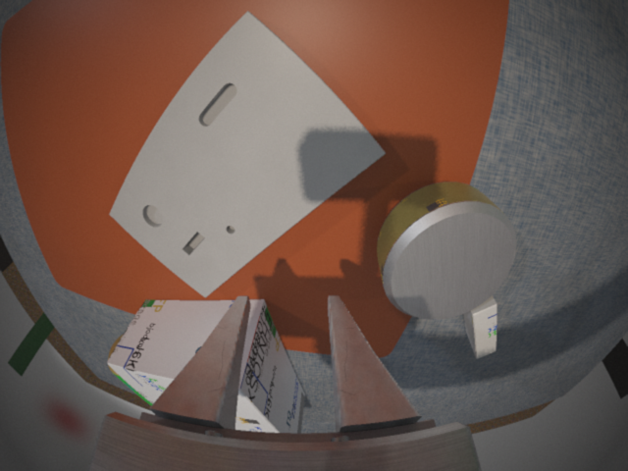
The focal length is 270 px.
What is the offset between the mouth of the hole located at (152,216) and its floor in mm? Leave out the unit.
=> 5
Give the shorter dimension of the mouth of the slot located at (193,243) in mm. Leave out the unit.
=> 7
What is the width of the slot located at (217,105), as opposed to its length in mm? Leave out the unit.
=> 8
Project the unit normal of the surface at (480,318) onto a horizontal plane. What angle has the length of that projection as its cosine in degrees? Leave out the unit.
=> 89
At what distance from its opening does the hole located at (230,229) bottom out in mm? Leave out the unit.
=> 5
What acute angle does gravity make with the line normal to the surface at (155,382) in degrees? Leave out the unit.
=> 0
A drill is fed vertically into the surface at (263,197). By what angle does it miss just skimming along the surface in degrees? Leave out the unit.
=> 90
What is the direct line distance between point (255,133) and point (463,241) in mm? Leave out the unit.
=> 118
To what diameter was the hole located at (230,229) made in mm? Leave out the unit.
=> 6
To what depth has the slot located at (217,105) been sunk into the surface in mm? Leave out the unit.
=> 4
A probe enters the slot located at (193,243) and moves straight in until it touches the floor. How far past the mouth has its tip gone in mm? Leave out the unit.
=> 8
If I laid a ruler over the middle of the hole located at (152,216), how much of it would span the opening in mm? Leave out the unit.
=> 17
